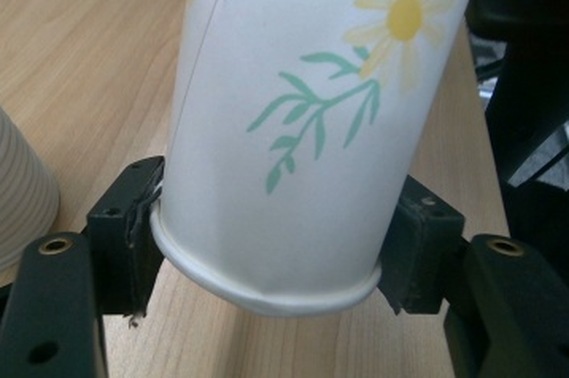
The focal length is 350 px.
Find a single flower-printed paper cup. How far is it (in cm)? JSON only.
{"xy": [299, 156], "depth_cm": 6.3}
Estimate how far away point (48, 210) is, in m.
0.176
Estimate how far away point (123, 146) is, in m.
0.210
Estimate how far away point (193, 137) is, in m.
0.069
